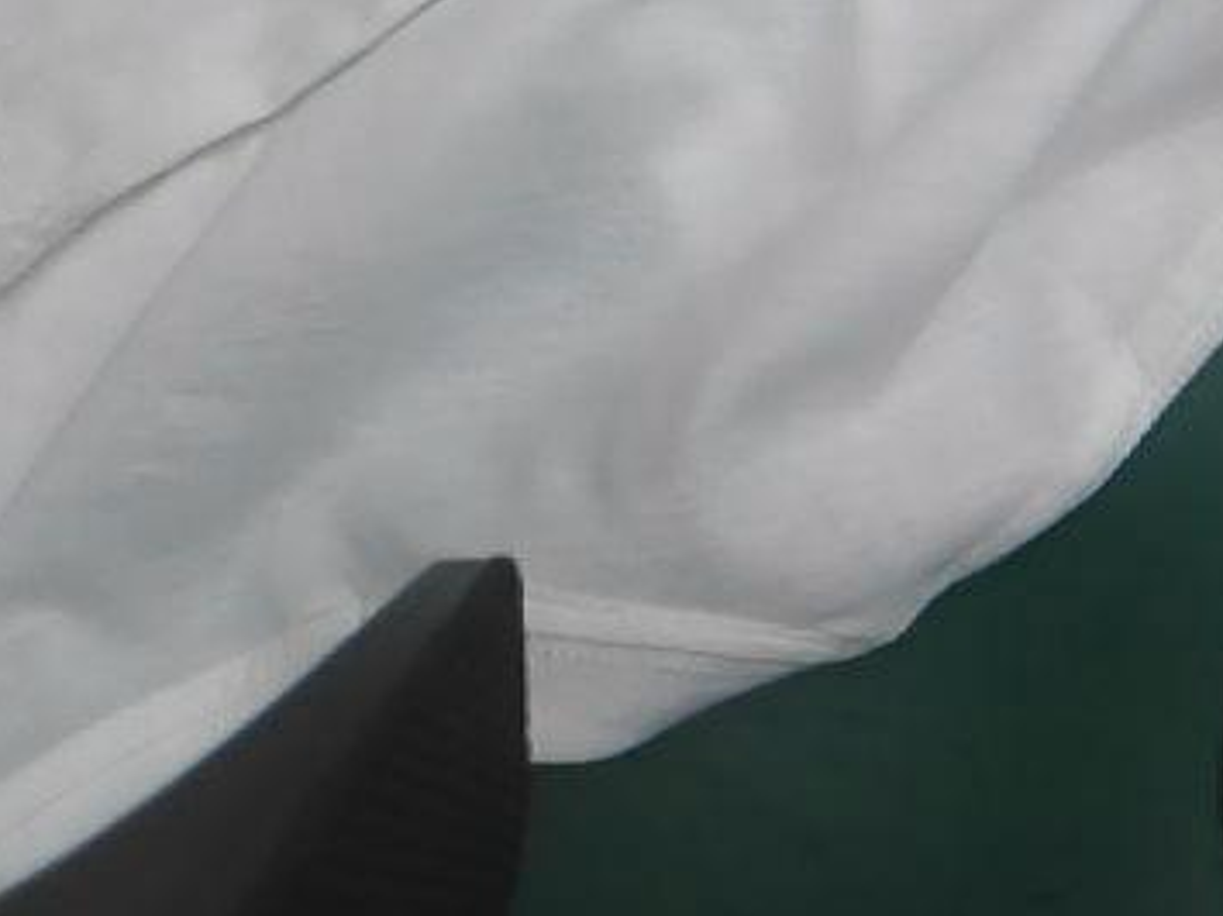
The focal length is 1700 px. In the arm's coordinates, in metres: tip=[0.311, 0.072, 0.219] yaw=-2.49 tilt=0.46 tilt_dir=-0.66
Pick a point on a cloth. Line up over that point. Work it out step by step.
Cloth: pixel (635, 43)
Going straight down, the gripper lands at: (966, 531)
Offset right in the image ≈ -0.053 m
Offset up in the image ≈ 0.073 m
Image right, in the arm's axes = (cos(yaw), sin(yaw)) = (cos(-2.49), sin(-2.49)) = (-0.795, -0.606)
Image up, in the arm's axes = (-sin(yaw), cos(yaw)) = (0.606, -0.795)
Move = offset right × image right + offset up × image up = -0.053 × (-0.795, -0.606) + 0.073 × (0.606, -0.795) = (0.086, -0.026) m
Target = tip + move = (0.311, 0.072) + (0.086, -0.026) = (0.397, 0.046) m
Length of the move = √(0.086² + (-0.026)²) = 0.090 m
Already lined up (within 0.02 m)? 0.090 ≥ 0.02, so no
